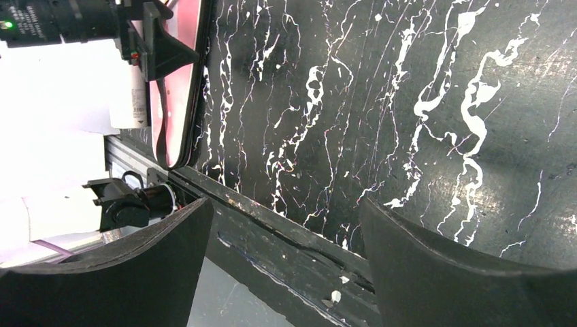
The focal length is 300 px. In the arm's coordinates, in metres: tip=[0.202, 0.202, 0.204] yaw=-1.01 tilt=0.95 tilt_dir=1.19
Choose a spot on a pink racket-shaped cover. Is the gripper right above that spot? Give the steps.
Pink racket-shaped cover: pixel (185, 26)
Where the gripper would land: (408, 165)
Error right in the picture ≈ -0.346 m
Error up in the picture ≈ 0.192 m
Picture right, in the arm's axes = (cos(yaw), sin(yaw)) = (cos(-1.01), sin(-1.01)) = (0.532, -0.847)
Picture up, in the arm's axes = (-sin(yaw), cos(yaw)) = (0.847, 0.532)
Move = error right · picture right + error up · picture up = -0.346 · (0.532, -0.847) + 0.192 · (0.847, 0.532) = (-0.021, 0.395) m
New position = tip + move = (0.202, 0.202) + (-0.021, 0.395) = (0.181, 0.597) m
Length of the move = √((-0.021)² + 0.395²) = 0.396 m
Lined up (within 0.02 m)? 0.396 ≥ 0.02, so no
